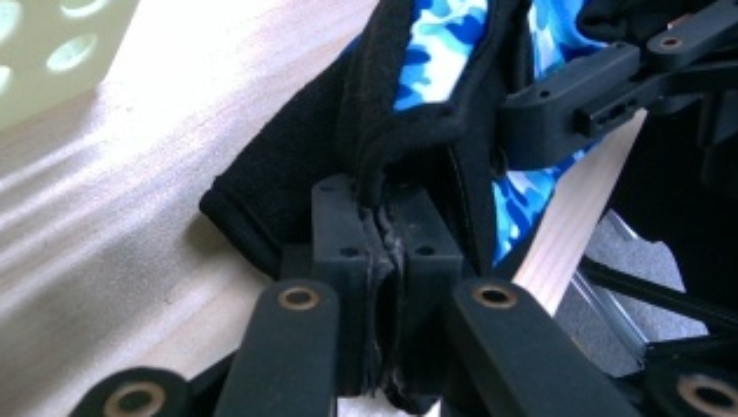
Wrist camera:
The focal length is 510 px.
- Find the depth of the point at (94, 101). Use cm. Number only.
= 10.2
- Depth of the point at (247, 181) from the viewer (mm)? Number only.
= 99
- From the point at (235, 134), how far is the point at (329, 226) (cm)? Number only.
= 5.2
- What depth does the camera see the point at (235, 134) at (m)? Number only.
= 0.121
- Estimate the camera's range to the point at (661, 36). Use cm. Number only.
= 13.7
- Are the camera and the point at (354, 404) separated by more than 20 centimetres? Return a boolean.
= False
